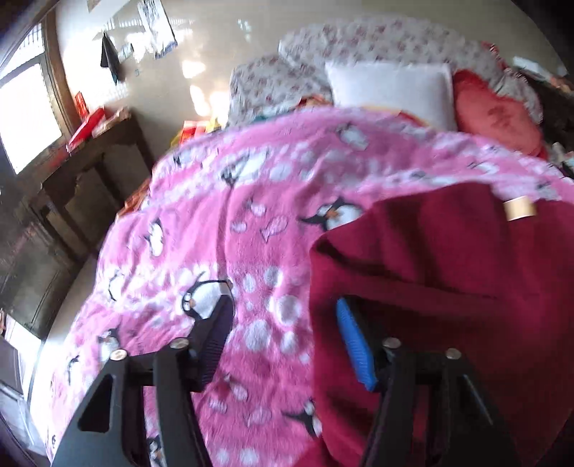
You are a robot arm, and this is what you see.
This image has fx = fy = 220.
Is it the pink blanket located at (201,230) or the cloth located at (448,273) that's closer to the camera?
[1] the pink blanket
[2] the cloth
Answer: 2
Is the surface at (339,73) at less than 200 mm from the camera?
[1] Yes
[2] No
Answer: 2
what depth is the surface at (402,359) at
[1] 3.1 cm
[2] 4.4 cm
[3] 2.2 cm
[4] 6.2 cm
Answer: 4
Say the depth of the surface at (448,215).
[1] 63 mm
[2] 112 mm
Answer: 2
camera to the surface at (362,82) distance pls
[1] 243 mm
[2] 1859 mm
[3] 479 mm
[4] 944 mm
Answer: 3
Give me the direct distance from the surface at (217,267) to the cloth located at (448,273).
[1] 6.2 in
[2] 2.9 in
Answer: 1
